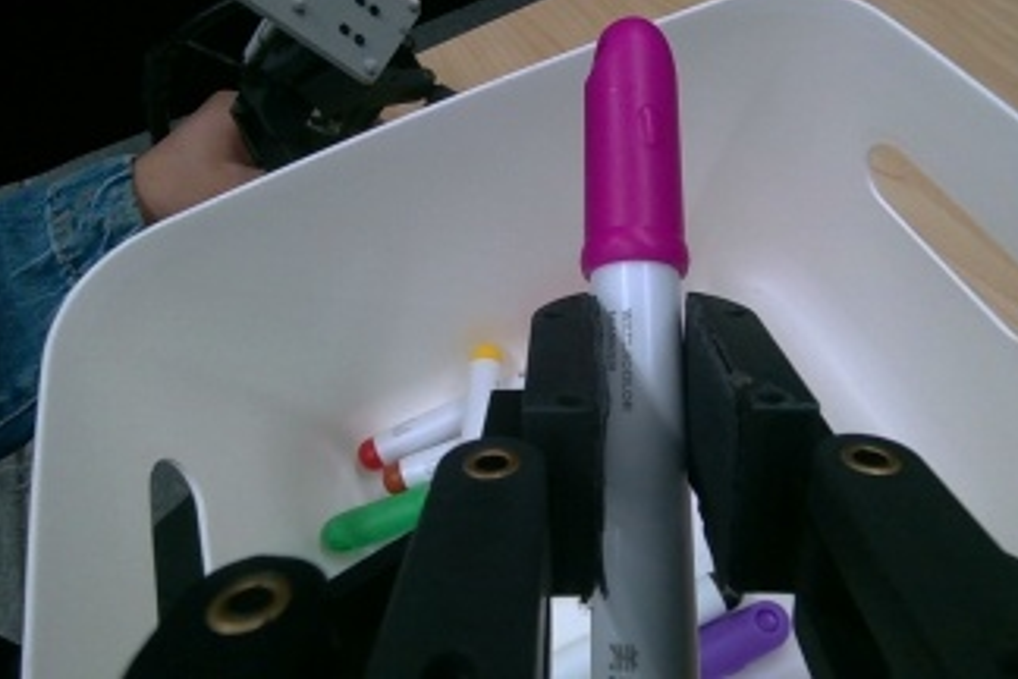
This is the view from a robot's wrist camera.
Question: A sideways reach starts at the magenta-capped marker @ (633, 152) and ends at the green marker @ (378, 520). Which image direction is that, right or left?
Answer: left

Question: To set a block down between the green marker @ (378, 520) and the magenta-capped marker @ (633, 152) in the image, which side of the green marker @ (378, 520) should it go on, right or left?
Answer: right

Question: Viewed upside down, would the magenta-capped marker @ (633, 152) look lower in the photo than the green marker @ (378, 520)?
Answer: yes

